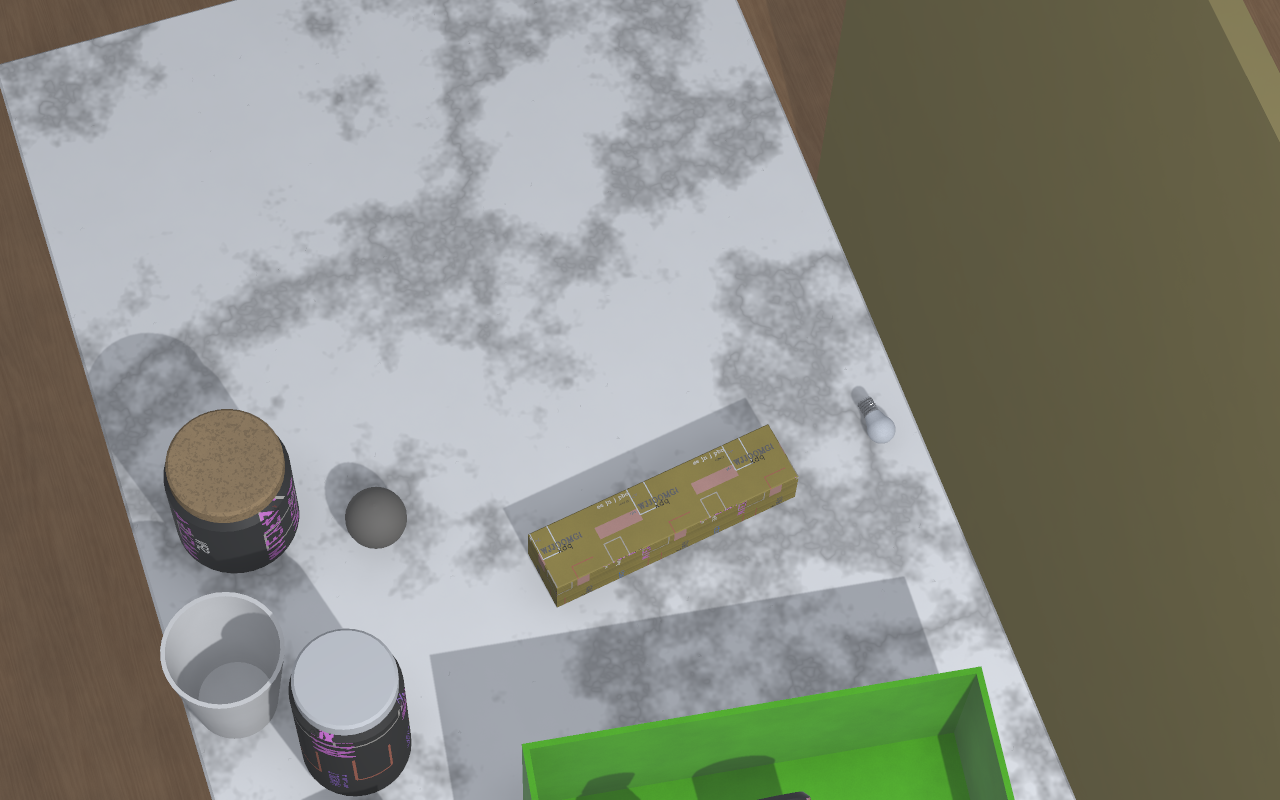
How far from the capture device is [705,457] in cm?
204.9

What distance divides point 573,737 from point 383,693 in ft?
0.41

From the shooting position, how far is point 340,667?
1871mm

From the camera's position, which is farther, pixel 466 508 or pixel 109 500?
pixel 109 500

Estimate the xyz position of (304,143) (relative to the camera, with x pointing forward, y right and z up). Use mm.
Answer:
(2190, -249, 190)

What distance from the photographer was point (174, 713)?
2659 millimetres

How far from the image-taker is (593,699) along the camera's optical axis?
201.0 cm

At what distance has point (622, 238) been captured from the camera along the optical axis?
2163 mm

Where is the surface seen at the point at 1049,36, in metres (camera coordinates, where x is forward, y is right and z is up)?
(2.097, 0.291, 0.258)

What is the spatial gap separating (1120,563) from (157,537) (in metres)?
0.75

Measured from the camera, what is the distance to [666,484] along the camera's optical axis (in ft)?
6.69

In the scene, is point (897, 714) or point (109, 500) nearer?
point (897, 714)

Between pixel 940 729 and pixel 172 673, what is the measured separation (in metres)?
0.51

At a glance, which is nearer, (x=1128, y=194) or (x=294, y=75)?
(x=1128, y=194)

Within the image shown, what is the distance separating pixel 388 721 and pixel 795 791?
0.29 m

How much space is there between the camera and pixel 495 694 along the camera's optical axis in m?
2.01

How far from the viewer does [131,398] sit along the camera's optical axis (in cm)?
209.7
